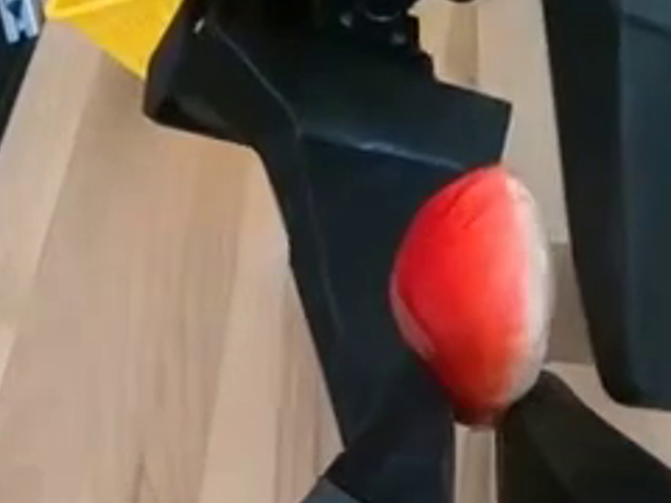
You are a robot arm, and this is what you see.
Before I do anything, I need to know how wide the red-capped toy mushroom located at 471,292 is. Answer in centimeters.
approximately 1.7cm

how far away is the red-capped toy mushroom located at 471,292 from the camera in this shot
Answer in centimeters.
approximately 9.1cm

